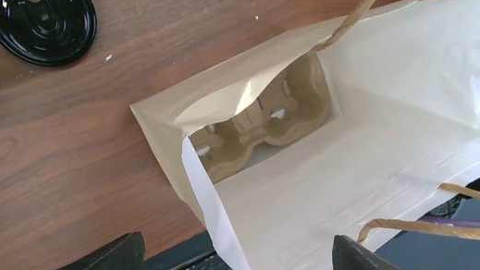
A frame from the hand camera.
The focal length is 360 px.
Is the black plastic lid still farther away than 10 centimeters along the line the tool tip is pointing?
=> yes
Is the tan paper bag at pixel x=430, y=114 positioned to the left or right of the gripper in this frame?
=> right
How far does the TCP still need to travel forward to reach the level of the tan paper bag?
=> 16 centimeters
